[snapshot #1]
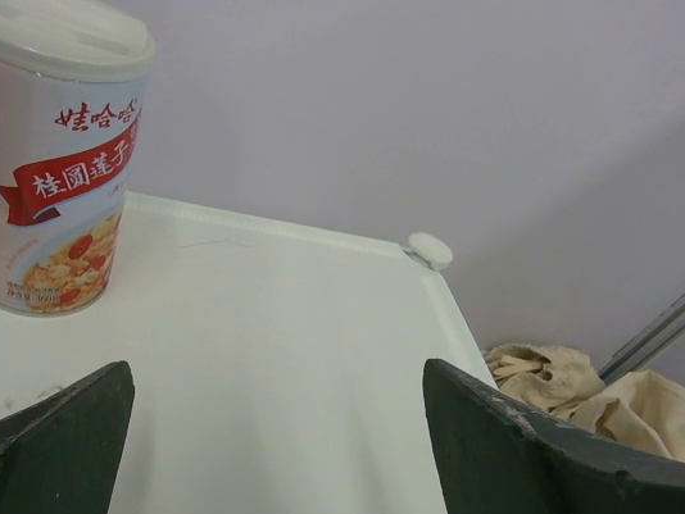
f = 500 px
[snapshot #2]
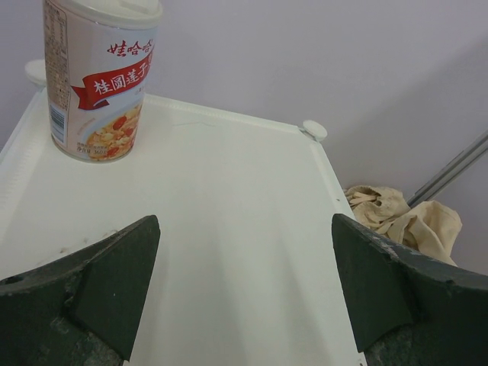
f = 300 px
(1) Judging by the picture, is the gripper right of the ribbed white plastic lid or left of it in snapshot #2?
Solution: right
